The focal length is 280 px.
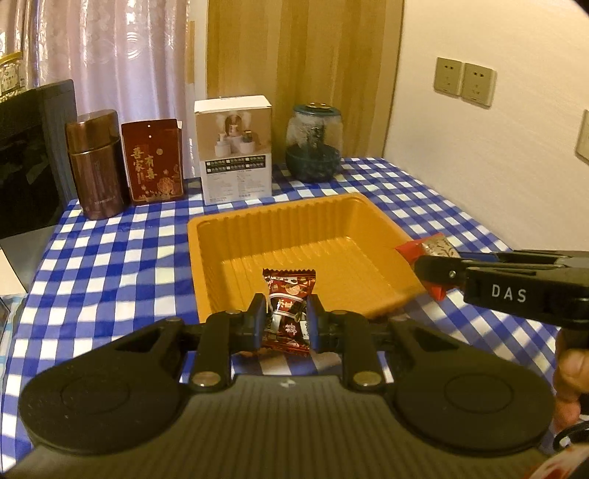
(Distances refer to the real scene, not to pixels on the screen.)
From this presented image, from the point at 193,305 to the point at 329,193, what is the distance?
0.371 m

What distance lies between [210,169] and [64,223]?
1.098 feet

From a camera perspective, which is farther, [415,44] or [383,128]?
[383,128]

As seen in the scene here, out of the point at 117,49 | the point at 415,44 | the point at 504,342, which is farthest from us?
the point at 117,49

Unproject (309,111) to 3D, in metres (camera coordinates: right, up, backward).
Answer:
(0.046, 0.248, -0.524)

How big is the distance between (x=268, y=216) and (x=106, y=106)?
1.273m

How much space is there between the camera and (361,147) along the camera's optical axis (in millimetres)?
750

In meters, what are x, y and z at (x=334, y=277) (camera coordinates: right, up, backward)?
(0.066, -0.062, -0.378)

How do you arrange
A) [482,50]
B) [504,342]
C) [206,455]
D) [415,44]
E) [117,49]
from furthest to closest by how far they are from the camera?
[117,49] > [415,44] > [482,50] > [504,342] > [206,455]

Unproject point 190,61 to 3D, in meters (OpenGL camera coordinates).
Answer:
(-0.319, 0.562, -0.736)

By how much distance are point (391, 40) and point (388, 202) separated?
466 millimetres

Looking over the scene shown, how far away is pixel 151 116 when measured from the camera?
3.858 ft

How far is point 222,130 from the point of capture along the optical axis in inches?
17.43

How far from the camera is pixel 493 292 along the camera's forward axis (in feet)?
0.359

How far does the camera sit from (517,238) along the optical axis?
1.397 feet

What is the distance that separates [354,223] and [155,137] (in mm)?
381

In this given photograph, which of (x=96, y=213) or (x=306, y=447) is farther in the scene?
(x=96, y=213)

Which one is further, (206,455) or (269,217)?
(269,217)

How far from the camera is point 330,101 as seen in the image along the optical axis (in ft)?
2.075

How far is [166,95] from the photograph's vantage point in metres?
1.150

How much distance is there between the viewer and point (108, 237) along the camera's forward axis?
40.9 centimetres

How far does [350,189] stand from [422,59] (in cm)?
41.6

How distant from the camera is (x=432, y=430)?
3.9 centimetres
